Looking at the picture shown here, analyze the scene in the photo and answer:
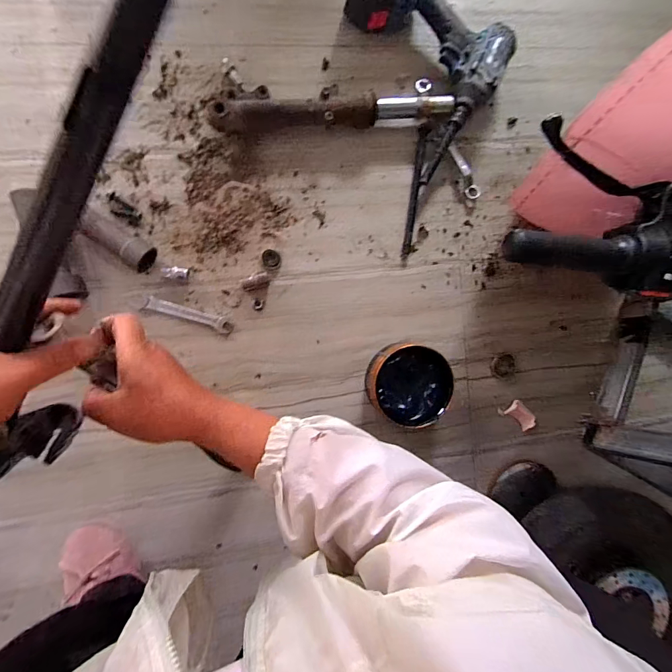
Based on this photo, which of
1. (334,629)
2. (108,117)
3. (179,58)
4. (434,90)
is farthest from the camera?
(434,90)

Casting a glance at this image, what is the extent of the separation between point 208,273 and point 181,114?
0.751ft

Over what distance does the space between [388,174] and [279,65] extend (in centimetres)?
22.7

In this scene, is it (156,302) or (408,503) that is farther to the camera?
(156,302)

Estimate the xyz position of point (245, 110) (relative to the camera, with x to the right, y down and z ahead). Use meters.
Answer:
(-0.127, -0.315, 0.520)

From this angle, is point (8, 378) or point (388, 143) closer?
point (8, 378)

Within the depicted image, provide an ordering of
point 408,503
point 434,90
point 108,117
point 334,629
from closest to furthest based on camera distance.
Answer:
point 108,117 < point 334,629 < point 408,503 < point 434,90

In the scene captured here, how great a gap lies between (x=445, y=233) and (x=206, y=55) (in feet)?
1.489

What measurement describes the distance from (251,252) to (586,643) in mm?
529

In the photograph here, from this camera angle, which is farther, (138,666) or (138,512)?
(138,512)

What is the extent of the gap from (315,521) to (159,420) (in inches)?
5.90

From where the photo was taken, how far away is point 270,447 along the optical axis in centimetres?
30.9

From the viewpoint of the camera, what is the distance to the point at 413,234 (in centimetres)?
59.4

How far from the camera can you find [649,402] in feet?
2.440

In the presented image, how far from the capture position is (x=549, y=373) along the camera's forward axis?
2.227 ft

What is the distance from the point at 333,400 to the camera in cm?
58.8

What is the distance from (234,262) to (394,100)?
0.337m

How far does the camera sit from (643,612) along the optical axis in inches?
22.51

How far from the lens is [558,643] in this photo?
0.184 m

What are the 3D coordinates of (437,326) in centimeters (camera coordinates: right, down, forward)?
(16.7, -1.6, 61.8)

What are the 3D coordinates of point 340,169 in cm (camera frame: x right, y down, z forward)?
(0.7, -25.5, 57.3)

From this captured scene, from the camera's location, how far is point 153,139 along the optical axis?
20.93 inches

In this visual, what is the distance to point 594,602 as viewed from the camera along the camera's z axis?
598 mm
